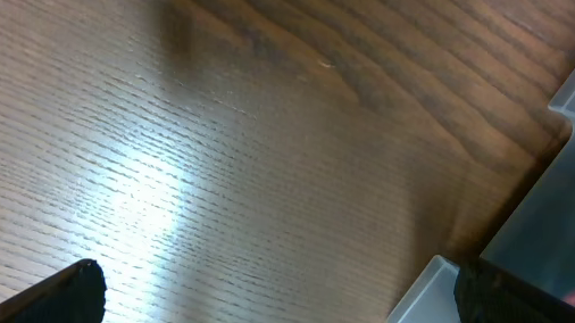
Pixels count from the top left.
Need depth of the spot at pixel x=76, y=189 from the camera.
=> 0.175 meters
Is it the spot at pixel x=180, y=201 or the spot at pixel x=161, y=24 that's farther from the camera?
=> the spot at pixel x=180, y=201
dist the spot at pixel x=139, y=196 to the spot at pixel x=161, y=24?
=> 0.083 meters
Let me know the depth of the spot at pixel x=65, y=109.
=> 0.162 meters
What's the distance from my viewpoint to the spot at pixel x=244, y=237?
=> 0.200 meters
